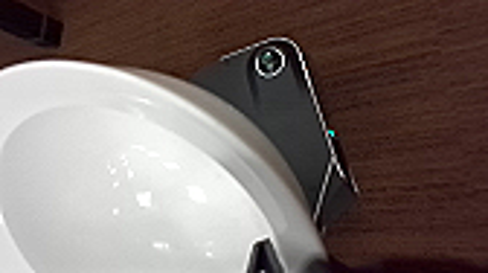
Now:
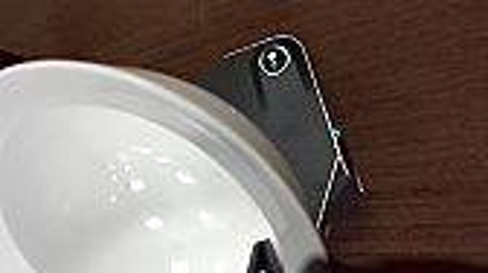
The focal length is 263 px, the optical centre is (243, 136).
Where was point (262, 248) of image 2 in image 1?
on the gripper
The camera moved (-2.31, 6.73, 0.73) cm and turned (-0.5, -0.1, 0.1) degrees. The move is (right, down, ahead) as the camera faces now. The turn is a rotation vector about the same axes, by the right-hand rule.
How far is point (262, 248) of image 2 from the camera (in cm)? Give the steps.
Match in image 1: it moves with the camera, so can't triangulate
Estimated depth: about 11.1 cm
